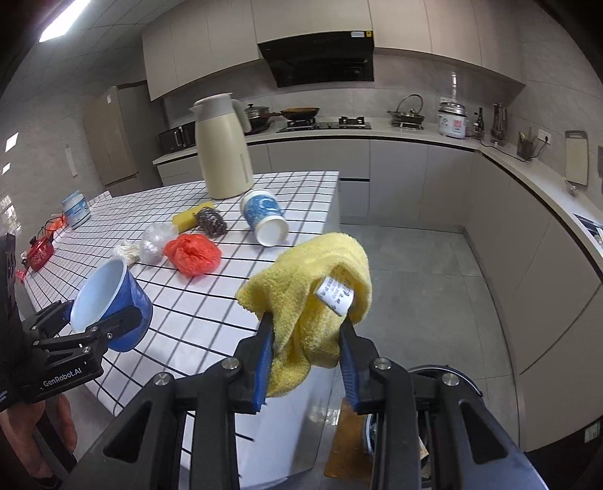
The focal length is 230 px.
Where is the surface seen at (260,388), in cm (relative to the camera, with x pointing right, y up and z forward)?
(-1.5, -4.4, 7.0)

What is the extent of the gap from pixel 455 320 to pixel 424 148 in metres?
1.150

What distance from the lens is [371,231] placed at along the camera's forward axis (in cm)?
182.0

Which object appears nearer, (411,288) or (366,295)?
(366,295)

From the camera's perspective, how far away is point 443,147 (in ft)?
4.173

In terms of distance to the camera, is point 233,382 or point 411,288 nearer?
point 233,382

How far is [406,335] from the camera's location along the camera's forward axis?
1098 millimetres

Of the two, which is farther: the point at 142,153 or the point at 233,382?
the point at 142,153

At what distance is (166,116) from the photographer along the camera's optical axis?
6.445ft

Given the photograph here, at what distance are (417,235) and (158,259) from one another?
5.974 ft

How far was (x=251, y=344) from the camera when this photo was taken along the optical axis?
0.087 meters

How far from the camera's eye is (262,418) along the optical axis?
0.550ft

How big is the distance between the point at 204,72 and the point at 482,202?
2445 millimetres

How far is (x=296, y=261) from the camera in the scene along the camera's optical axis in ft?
0.353

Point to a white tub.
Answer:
[75, 209]

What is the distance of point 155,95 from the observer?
1.529 meters

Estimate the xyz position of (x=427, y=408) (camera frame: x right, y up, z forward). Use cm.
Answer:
(4.4, -5.2, 6.0)

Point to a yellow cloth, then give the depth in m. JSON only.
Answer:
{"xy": [312, 286], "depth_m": 0.103}

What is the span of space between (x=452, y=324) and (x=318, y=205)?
1145mm
